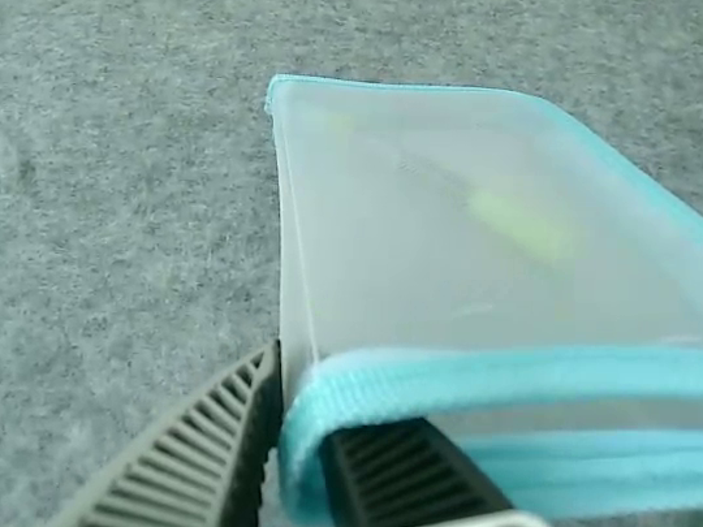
(1) Is it the case that the spot at (46, 428) is closer to the camera than the spot at (677, 164)?
Solution: yes
(2) Compute the depth of the spot at (181, 470) in camera coordinates. [centimetres]
Solution: 8.9
(3) Estimate depth: the spot at (561, 7). [centimetres]
Solution: 30.4
(4) What is the depth value of the spot at (310, 100), in centimetres?
Solution: 26.2
(5) please estimate depth for the spot at (479, 124)
[centimetres]
Solution: 25.4
(6) Where along the depth axis is the spot at (387, 27), counting from the camera, in centimetres?
Solution: 29.1
(7) how far is the spot at (479, 124) from the spot at (387, 27) in real life
[centimetres]
Solution: 7.6
